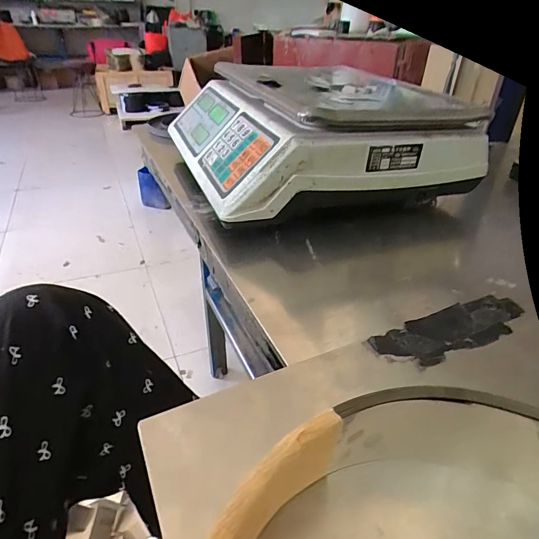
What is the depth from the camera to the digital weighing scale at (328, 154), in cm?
52.0
